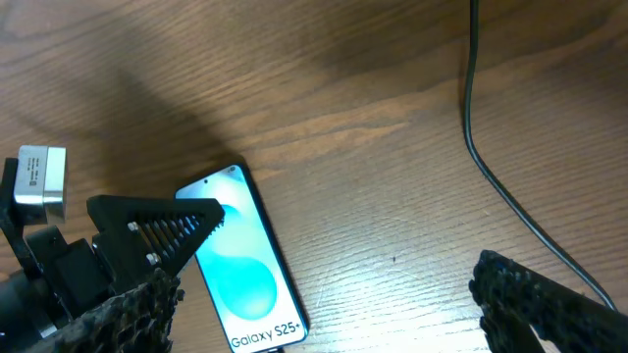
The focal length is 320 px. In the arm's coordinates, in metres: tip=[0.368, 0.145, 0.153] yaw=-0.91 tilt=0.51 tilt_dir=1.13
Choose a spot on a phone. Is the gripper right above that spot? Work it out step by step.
Phone: pixel (238, 255)
Where the gripper would land: (362, 224)
Gap right in the picture ≈ -0.103 m
Gap up in the picture ≈ -0.029 m
Picture right, in the arm's axes = (cos(yaw), sin(yaw)) = (cos(-0.91), sin(-0.91)) = (0.614, -0.790)
Picture up, in the arm's axes = (-sin(yaw), cos(yaw)) = (0.790, 0.614)
Move = gap right · picture right + gap up · picture up = -0.103 · (0.614, -0.790) + (-0.029) · (0.790, 0.614) = (-0.086, 0.064) m
New position = tip + move = (0.368, 0.145) + (-0.086, 0.064) = (0.282, 0.209) m
Length of the move = √((-0.086)² + 0.064²) = 0.107 m
Lined up (within 0.02 m)? 0.107 ≥ 0.02, so no
